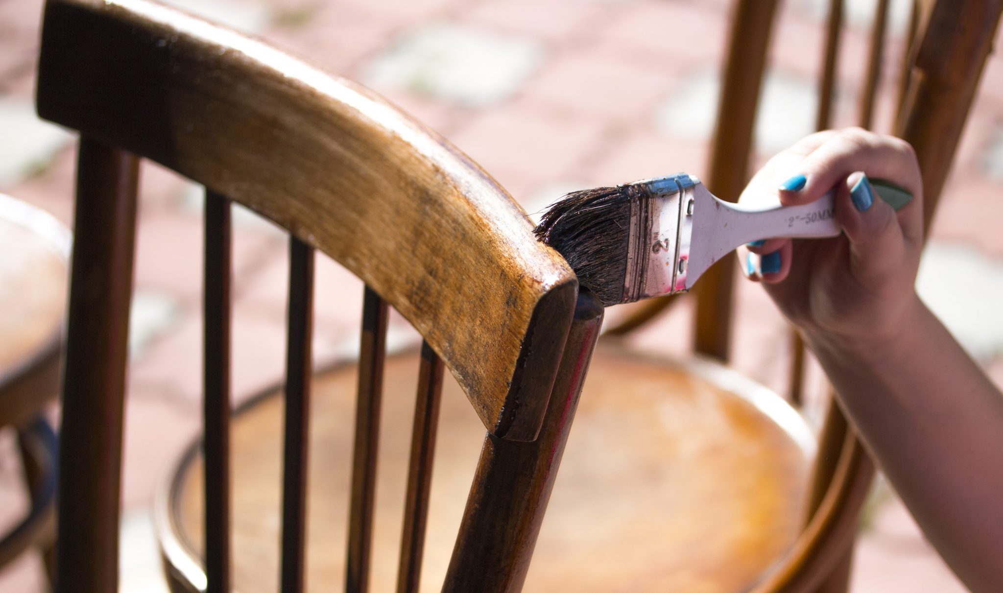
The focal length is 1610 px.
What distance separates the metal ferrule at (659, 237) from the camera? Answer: 66.8 centimetres
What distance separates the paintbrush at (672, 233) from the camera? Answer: 67.4 centimetres
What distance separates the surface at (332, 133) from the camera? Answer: 72.8 centimetres
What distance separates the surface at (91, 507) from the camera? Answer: 86.2 centimetres
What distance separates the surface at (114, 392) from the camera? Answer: 85.3 centimetres
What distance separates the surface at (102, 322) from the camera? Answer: 84.3 centimetres
